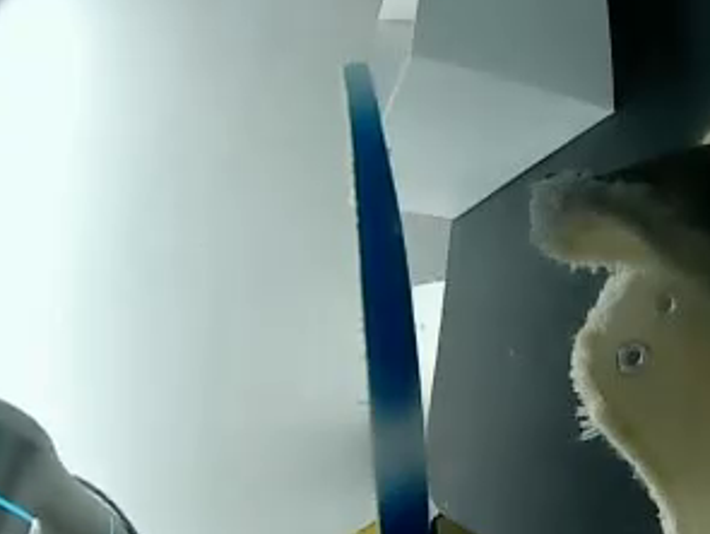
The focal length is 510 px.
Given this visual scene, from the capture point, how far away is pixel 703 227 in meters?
0.06

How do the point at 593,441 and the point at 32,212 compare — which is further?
the point at 32,212

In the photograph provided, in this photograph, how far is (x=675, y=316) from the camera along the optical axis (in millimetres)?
121

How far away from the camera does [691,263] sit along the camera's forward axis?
6.4 centimetres

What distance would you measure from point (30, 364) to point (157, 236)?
625 mm

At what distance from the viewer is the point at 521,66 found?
0.962ft

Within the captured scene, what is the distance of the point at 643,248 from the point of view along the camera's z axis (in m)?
0.07

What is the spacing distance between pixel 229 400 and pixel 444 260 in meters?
0.78

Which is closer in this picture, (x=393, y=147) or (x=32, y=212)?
(x=393, y=147)

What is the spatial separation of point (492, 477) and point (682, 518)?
32.3 centimetres

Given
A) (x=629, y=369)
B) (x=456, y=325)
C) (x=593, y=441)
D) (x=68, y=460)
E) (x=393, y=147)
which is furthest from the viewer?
(x=68, y=460)

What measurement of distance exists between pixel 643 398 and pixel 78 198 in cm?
169.8

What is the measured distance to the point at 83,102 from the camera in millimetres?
1496

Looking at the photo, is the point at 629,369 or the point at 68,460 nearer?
the point at 629,369

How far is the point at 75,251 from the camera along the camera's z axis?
57.66 inches

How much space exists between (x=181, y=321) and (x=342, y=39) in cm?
101.3

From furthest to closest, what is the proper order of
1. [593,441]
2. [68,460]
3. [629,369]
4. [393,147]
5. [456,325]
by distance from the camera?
[68,460] → [456,325] → [393,147] → [593,441] → [629,369]

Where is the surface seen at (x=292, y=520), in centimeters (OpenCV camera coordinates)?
(-21.7, 79.2, 145.8)

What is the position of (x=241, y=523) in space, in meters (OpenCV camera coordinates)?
(-0.381, 0.795, 1.440)

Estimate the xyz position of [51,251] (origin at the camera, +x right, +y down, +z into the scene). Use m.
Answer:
(-0.999, -0.086, 1.459)

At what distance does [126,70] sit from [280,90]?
55.1cm

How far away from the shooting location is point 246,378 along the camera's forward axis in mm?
1481

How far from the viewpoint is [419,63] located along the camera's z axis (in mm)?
291
